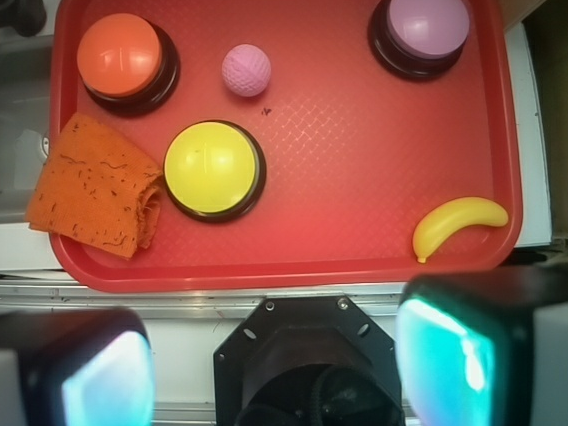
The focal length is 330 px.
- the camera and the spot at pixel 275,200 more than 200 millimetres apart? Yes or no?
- yes
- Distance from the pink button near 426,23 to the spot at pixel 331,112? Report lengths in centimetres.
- Approximately 10.5 centimetres.
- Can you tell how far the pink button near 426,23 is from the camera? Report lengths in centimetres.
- That's 26.0 centimetres.
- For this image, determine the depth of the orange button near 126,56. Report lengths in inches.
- Its depth is about 9.9 inches.
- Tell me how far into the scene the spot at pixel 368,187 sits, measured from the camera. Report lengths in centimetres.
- The depth is 28.6 centimetres.
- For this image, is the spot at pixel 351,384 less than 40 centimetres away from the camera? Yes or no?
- yes
